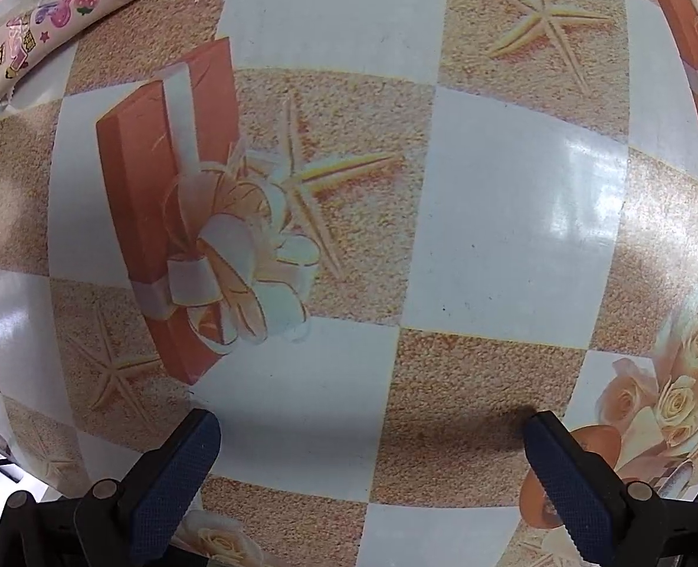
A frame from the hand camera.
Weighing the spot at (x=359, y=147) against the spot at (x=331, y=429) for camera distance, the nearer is the spot at (x=359, y=147).
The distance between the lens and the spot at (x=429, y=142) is 127 mm.
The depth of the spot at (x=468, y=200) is 131 mm.
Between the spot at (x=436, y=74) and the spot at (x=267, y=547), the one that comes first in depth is the spot at (x=436, y=74).
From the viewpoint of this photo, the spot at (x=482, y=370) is 146 mm away.
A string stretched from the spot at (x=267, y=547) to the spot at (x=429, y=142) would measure 232 mm.
